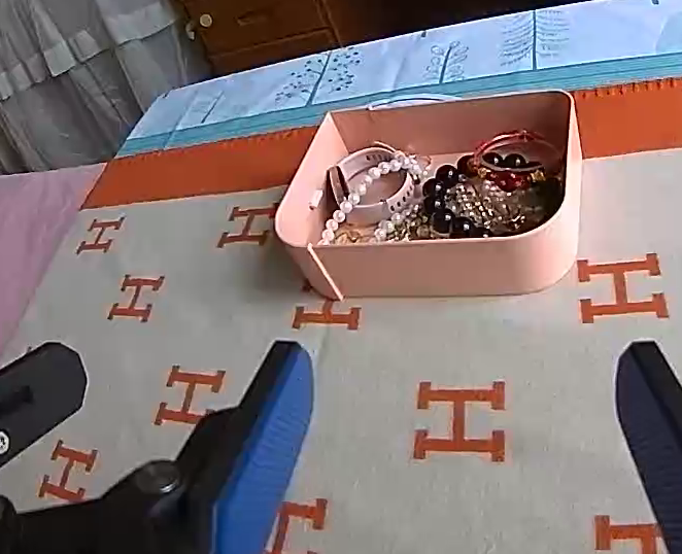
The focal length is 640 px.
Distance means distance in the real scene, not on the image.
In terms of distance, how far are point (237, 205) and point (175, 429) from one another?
0.199m

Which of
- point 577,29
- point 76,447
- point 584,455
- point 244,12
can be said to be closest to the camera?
point 584,455

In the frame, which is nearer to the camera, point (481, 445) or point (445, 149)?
point (481, 445)

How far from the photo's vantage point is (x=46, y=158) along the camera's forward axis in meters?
1.674

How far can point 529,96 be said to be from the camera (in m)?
0.377

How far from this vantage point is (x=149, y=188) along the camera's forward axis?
57.6 cm

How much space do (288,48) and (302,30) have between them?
6.2 cm

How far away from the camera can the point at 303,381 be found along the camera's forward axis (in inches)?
4.76

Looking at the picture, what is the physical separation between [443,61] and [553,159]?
0.197m

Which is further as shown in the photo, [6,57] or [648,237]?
[6,57]

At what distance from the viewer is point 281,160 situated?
51.8 centimetres

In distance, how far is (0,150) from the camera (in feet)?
5.676

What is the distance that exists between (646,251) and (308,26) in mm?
1156

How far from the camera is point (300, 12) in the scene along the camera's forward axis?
129.4cm

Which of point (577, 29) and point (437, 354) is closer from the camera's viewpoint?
point (437, 354)

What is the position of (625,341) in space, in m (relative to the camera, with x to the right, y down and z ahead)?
(0.141, 0.035, 0.293)

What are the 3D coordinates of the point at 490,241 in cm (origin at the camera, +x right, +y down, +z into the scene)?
(7.5, -1.7, 31.0)

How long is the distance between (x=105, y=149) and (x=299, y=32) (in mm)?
662

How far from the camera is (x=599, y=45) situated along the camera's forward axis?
46.2cm

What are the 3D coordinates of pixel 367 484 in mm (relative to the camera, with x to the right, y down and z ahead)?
(10, 104, 303)

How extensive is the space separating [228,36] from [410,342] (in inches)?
48.68

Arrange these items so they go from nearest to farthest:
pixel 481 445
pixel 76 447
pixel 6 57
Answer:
pixel 481 445 < pixel 76 447 < pixel 6 57

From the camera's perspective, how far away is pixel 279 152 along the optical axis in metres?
0.526
